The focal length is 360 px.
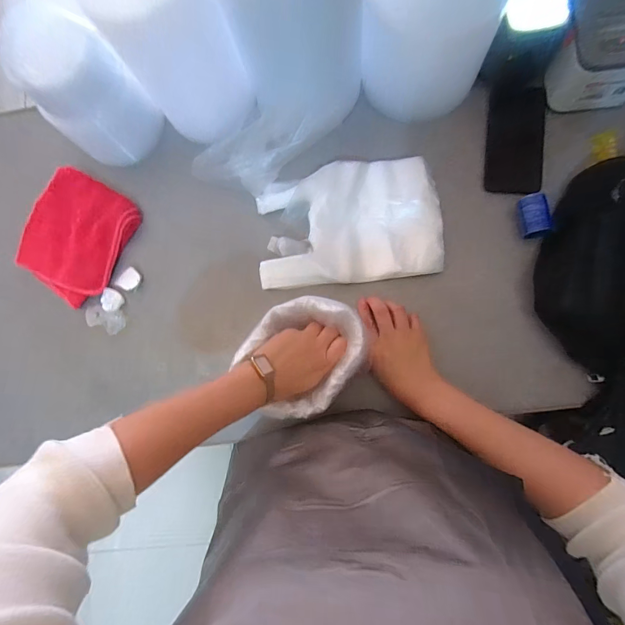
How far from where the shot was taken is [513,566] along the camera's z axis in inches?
7.62

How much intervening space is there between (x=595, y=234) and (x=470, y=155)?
0.648 feet

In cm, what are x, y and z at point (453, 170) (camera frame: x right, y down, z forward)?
(20.9, -21.2, 52.9)

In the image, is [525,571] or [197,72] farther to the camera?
[197,72]

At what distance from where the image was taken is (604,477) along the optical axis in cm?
31.1

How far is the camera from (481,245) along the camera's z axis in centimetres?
48.9

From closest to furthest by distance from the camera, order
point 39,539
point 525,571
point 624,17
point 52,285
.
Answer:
point 525,571 < point 39,539 < point 624,17 < point 52,285

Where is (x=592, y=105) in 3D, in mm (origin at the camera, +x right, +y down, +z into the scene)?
(382, -283, 486)

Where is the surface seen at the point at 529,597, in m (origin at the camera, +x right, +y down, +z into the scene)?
(0.109, 0.142, 0.178)

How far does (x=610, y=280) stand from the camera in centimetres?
43.6

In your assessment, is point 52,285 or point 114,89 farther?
point 52,285

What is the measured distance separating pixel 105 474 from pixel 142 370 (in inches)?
11.44

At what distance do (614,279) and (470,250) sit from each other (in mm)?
167

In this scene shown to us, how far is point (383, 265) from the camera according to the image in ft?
1.64

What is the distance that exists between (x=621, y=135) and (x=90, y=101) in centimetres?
73.7

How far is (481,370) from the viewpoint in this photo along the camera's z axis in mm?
474

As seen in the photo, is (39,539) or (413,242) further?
(413,242)

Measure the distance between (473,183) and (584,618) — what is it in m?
0.49

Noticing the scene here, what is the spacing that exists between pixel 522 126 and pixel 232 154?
412 mm

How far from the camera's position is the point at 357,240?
508 mm

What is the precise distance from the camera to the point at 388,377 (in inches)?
17.71

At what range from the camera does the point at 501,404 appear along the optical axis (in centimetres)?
46.4

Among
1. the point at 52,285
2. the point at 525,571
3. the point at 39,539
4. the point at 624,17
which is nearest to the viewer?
the point at 525,571
